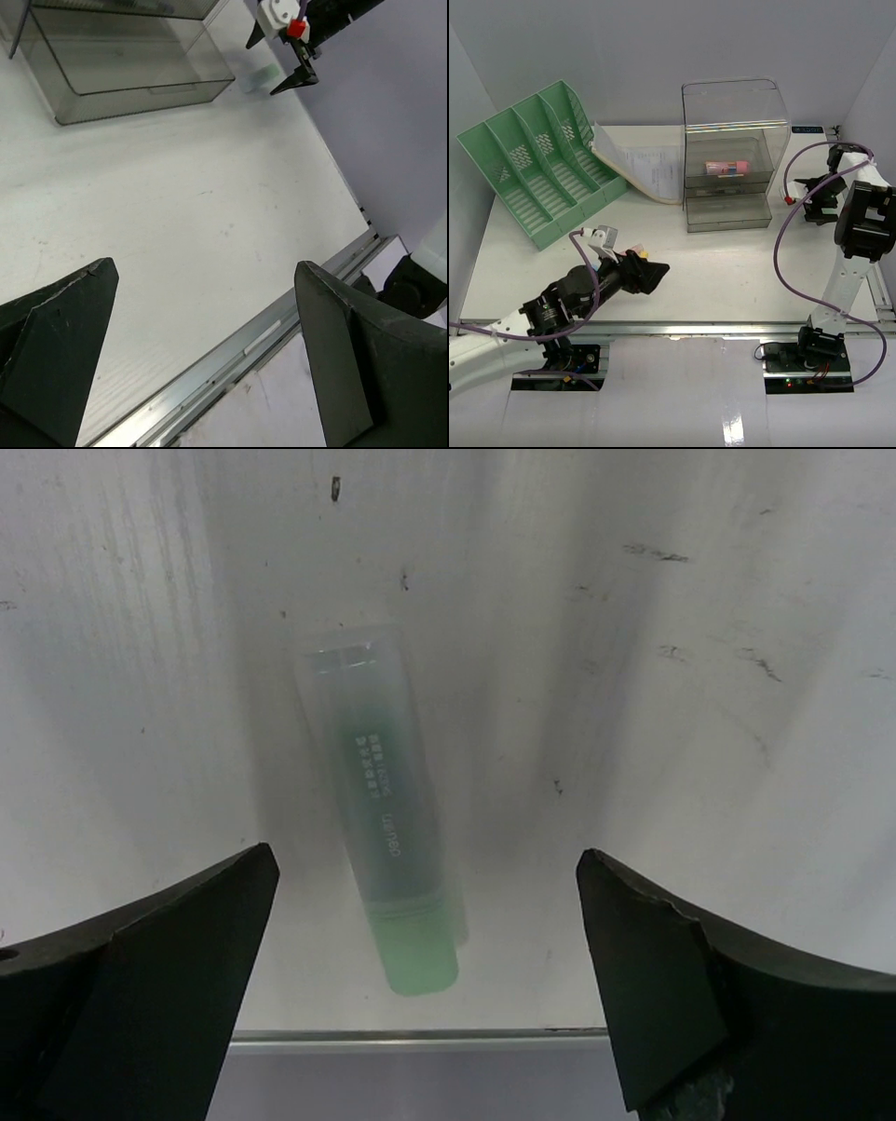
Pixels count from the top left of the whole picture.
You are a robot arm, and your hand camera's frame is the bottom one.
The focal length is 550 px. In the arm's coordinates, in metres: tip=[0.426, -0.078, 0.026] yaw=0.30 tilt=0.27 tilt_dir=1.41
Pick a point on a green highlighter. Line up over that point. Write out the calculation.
Green highlighter: pixel (381, 869)
Spot straight below the gripper: (424, 849)
Offset right in the picture ~ -0.013 m
Offset up in the picture ~ -0.003 m
Picture right, in the arm's axes = (cos(yaw), sin(yaw)) = (cos(0.30), sin(0.30)) = (0.955, 0.296)
Picture up, in the arm's axes = (-sin(yaw), cos(yaw)) = (-0.296, 0.955)
Move = offset right * picture right + offset up * picture up = -0.013 * (0.955, 0.296) + (-0.003) * (-0.296, 0.955) = (-0.012, -0.007) m
Goal = tip + move = (0.426, -0.078) + (-0.012, -0.007) = (0.414, -0.085) m
Distance to move = sqrt((-0.012)**2 + (-0.007)**2) = 0.014 m
Lined up already (within 0.02 m)? 0.014 < 0.02, so yes
